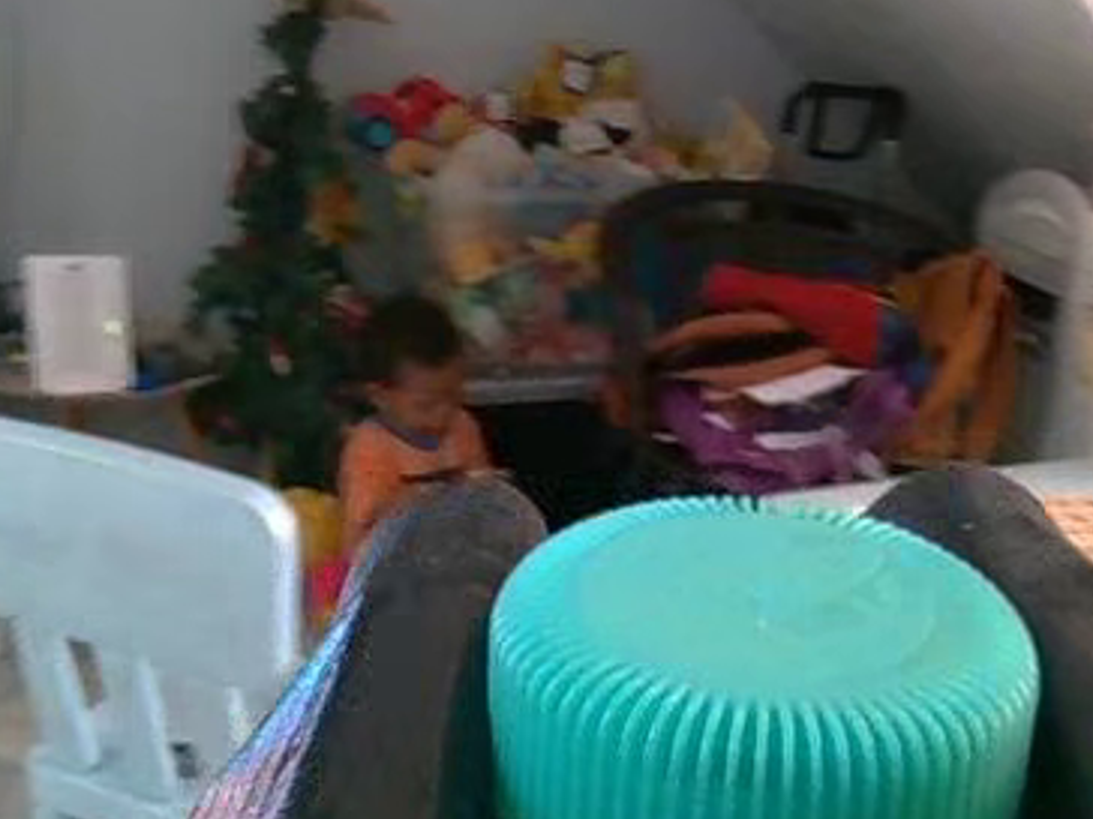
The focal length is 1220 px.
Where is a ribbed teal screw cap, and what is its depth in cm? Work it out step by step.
Location: (764, 712)
Edges: (493, 722), (1020, 786)
Apparent size = sqrt((1020 - 493)^2 + (786 - 722)^2) = 531 px
Physical size: about 2.9 cm
Depth = focal length * physical size / apparent size = 1220 * 2.9 / 531 = 6.7 cm
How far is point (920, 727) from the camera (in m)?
0.06
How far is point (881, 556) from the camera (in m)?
0.08
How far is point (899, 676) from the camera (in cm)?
6.5
